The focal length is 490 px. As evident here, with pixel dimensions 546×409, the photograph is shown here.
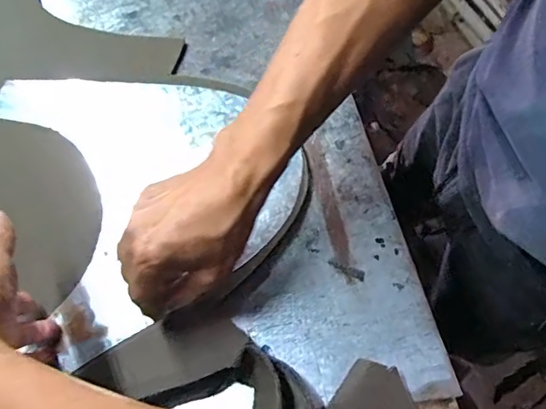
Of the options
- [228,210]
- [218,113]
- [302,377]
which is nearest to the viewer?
[228,210]

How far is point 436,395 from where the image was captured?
1.184ft

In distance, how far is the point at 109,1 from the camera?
0.545 metres

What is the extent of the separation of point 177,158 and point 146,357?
0.175 metres

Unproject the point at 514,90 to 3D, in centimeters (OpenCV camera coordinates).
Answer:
(17.6, -8.3, 35.0)

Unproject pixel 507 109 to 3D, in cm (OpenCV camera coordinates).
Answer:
(17.7, -7.2, 36.3)

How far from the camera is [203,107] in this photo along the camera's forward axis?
474mm

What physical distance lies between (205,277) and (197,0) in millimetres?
343

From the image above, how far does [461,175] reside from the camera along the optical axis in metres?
0.506

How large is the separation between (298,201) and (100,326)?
193 mm

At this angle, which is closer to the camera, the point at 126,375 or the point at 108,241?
the point at 126,375

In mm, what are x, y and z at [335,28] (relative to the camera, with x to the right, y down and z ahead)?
(41, -116, 318)

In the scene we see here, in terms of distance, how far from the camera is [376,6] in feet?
1.037

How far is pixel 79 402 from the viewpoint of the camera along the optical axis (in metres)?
0.184

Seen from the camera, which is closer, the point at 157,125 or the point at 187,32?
the point at 157,125

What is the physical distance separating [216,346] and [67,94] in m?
0.291

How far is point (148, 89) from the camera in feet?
1.596

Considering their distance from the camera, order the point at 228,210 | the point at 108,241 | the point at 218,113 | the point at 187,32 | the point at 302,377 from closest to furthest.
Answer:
the point at 228,210 < the point at 302,377 < the point at 108,241 < the point at 218,113 < the point at 187,32

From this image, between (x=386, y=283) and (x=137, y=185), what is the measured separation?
233mm

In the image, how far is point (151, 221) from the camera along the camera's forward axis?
1.060 feet

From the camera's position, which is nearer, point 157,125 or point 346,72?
point 346,72

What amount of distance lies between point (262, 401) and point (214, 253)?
0.125m

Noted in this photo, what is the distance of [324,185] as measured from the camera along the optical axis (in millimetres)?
437
